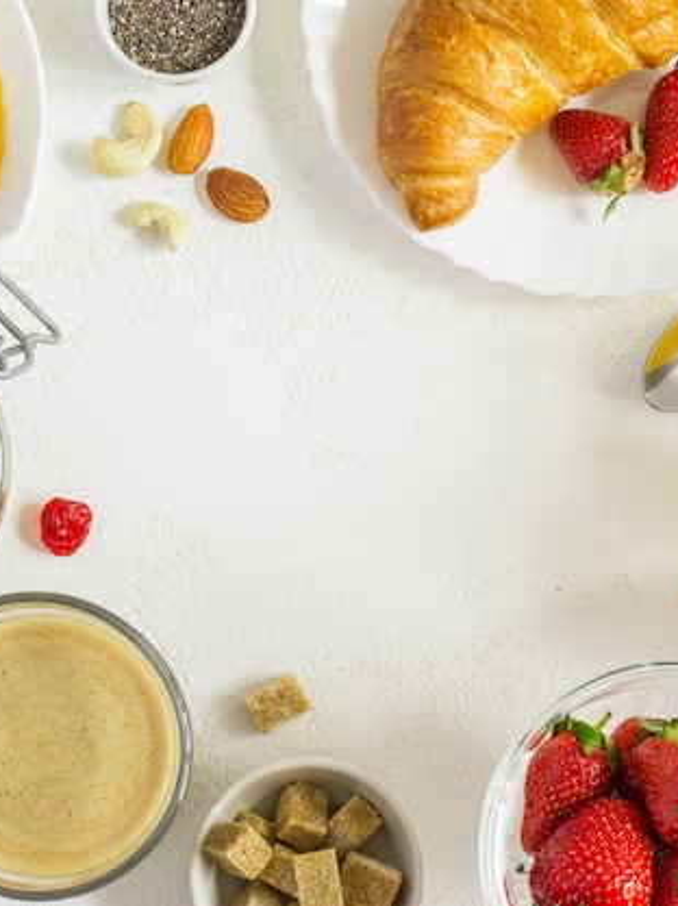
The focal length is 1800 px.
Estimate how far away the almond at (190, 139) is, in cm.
56.7
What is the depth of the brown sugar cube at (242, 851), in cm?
53.3
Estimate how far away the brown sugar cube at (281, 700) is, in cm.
56.1
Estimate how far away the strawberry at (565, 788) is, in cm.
52.0
